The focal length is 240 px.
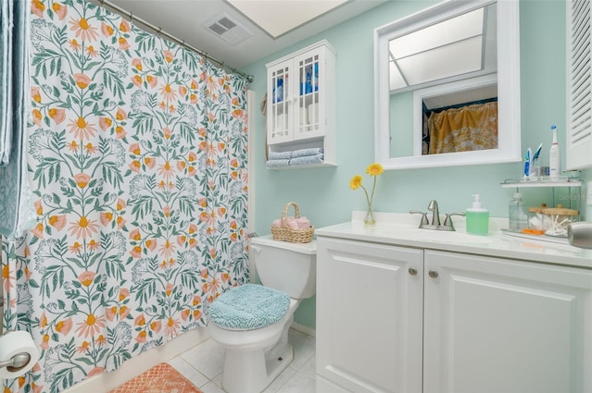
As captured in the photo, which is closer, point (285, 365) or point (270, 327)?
point (270, 327)

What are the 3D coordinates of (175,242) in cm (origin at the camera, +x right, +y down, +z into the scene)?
(-78, 30, 155)

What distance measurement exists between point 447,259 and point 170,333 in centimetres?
162

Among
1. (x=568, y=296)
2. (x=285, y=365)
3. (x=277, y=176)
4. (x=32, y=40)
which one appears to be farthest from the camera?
(x=277, y=176)

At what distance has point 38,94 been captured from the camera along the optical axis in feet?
3.50

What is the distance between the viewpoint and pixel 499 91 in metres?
1.11

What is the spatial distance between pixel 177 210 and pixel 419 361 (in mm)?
1503

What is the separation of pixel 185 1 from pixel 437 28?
1.46 meters

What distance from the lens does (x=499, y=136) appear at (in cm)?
112

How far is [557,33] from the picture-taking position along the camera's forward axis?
104 cm

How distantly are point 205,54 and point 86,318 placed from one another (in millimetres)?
1816

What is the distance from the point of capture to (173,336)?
1532mm

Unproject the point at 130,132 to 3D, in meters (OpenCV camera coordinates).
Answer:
(-0.94, -0.36, 1.35)

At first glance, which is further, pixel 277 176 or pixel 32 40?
pixel 277 176

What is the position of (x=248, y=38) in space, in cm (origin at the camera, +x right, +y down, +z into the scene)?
(-35, -118, 179)

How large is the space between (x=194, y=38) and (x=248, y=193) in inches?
49.5

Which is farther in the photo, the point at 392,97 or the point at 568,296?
the point at 392,97

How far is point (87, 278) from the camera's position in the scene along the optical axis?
120 centimetres

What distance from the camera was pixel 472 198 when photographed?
1203 mm

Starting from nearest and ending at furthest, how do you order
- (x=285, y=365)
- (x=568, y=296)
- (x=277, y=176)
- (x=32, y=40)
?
(x=568, y=296)
(x=32, y=40)
(x=285, y=365)
(x=277, y=176)

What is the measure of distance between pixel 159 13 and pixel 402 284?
2.10 meters

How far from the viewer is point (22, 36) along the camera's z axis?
623mm

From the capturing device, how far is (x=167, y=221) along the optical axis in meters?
1.51
